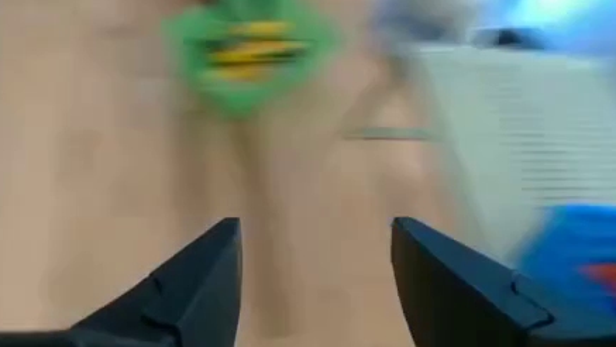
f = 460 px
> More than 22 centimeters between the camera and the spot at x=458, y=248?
Nope
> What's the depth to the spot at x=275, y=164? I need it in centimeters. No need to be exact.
Roughly 46 centimeters
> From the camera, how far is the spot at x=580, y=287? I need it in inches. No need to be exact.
Roughly 13 inches
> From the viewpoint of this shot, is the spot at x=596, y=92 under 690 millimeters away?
Yep
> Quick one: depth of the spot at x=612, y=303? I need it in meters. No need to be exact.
Roughly 0.32 meters
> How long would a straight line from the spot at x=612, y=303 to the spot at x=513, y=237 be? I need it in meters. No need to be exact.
Roughly 0.08 meters
